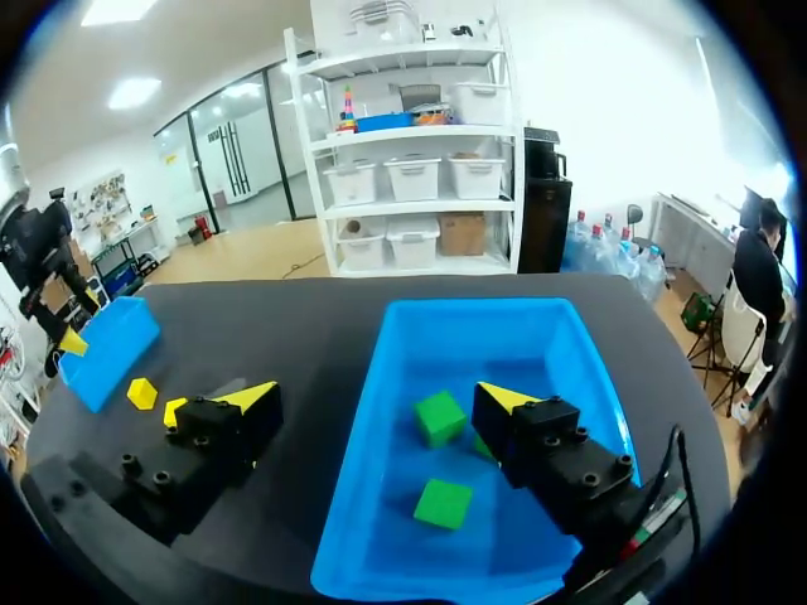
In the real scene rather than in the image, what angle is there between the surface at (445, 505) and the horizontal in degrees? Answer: 1
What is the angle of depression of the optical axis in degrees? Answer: 36
